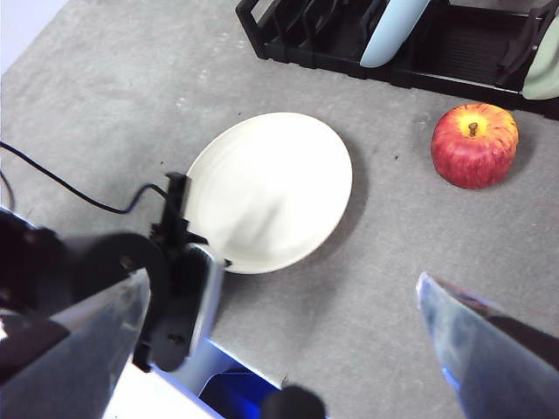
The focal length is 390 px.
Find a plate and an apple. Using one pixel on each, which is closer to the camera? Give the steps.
Plate: pixel (271, 187), depth ≈ 45.2 cm
Apple: pixel (474, 141), depth ≈ 33.0 cm
Comparison: 33.0 < 45.2
Closer: apple
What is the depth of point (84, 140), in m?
0.591
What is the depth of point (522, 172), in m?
0.369
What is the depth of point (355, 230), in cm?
39.7
